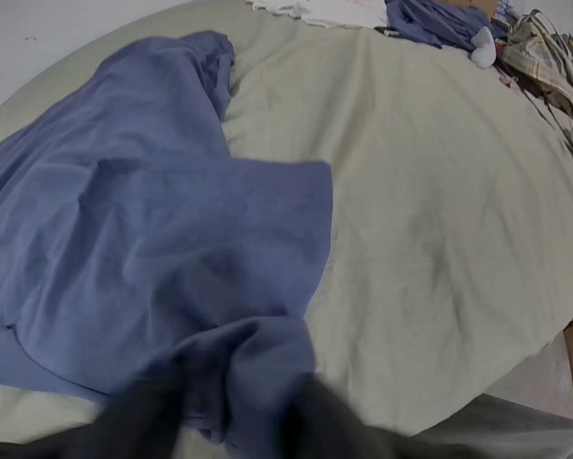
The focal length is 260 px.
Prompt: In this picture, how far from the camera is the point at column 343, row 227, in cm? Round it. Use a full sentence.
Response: From the viewpoint of this photo, the point at column 343, row 227 is 16 cm away.

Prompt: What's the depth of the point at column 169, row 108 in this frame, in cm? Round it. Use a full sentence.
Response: The range from the camera to the point at column 169, row 108 is 22 cm.

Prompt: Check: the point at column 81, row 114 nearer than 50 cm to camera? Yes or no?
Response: Yes

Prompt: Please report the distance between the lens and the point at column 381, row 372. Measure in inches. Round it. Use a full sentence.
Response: From the viewpoint of this photo, the point at column 381, row 372 is 5 in away.

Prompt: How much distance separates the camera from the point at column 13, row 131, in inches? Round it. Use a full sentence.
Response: Measured from the camera, the point at column 13, row 131 is 12 in away.

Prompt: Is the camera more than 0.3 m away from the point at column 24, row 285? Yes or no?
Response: No

